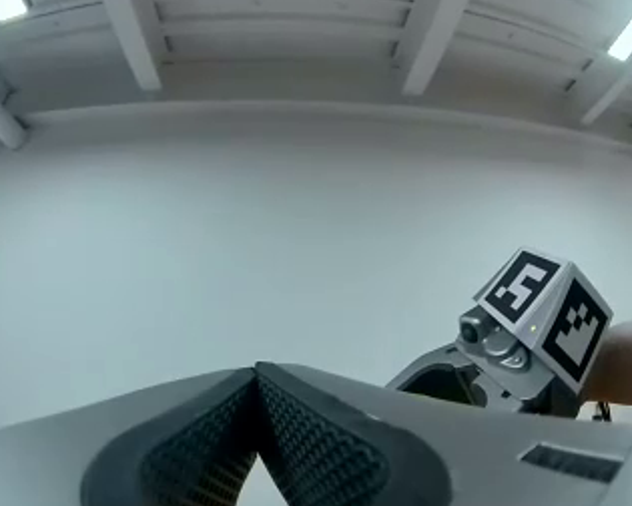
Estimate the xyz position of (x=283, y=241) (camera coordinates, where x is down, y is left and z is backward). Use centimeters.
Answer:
(-5.4, 16.0, -151.9)

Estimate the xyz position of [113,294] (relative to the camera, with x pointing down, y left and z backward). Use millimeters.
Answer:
(238, 1000, -1311)

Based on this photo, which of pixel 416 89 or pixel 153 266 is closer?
pixel 153 266

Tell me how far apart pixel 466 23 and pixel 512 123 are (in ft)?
2.468

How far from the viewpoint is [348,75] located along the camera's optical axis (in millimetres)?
1710

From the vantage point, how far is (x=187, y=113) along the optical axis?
1631 millimetres

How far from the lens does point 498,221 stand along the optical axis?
169.5cm

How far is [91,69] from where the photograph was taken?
1457 mm

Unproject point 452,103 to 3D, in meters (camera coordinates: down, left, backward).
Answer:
(-0.921, -0.906, -1.755)

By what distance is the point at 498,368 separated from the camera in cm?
20.3

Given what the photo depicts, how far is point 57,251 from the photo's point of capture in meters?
1.317

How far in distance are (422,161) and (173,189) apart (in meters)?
1.472

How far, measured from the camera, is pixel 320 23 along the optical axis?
141.5cm

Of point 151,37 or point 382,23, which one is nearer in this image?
point 151,37

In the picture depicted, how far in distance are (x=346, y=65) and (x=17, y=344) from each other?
2.546 m

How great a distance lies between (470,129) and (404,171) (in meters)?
0.662

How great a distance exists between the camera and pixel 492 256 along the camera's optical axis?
162.7 centimetres

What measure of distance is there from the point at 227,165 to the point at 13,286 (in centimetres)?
146.4

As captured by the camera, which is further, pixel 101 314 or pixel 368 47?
pixel 368 47

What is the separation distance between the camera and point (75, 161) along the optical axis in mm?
1492

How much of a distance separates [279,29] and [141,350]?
1870mm
